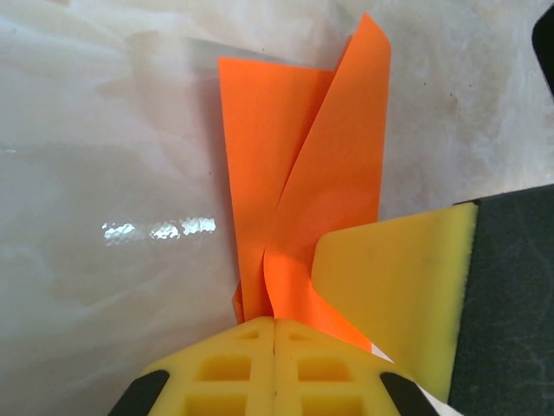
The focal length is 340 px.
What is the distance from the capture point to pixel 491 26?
174mm

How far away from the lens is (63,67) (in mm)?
68

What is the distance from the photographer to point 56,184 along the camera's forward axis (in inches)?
2.65

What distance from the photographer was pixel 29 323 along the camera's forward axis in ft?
0.214

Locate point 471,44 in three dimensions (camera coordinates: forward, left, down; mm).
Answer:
(163, -97, -80)

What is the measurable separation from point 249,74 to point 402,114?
0.230ft

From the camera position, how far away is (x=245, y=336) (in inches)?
3.16

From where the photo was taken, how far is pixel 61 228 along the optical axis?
6.8 cm

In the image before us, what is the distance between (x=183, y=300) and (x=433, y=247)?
0.057 metres

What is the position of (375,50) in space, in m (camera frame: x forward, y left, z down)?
(0.116, -0.036, -0.055)

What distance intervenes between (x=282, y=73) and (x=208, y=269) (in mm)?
57

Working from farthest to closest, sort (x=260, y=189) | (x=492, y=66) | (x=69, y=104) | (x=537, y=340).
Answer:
(x=492, y=66) > (x=260, y=189) > (x=69, y=104) > (x=537, y=340)

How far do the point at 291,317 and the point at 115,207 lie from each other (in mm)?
56

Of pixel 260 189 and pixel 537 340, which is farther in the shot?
pixel 260 189

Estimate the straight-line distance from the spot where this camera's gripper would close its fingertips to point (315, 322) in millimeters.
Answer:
16

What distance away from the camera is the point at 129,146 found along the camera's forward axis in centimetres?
7.5

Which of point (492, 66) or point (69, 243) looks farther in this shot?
point (492, 66)

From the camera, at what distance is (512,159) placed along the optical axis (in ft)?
0.628

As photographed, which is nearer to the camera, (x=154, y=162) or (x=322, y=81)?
(x=154, y=162)

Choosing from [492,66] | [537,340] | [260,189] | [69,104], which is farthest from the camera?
[492,66]

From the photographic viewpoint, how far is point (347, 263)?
0.277 feet

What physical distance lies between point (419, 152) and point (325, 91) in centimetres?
5.8

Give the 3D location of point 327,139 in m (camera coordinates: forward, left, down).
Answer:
(0.103, -0.017, -0.021)

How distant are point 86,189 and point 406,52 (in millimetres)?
125

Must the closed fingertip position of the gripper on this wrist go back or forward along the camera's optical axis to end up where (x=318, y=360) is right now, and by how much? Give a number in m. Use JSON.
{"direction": "back", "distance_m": 0.022}

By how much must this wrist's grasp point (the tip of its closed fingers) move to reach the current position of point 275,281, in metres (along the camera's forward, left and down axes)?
(0.001, 0.000, -0.015)

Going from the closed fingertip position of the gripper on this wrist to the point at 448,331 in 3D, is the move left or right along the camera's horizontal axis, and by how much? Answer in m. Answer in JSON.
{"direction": "right", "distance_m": 0.029}
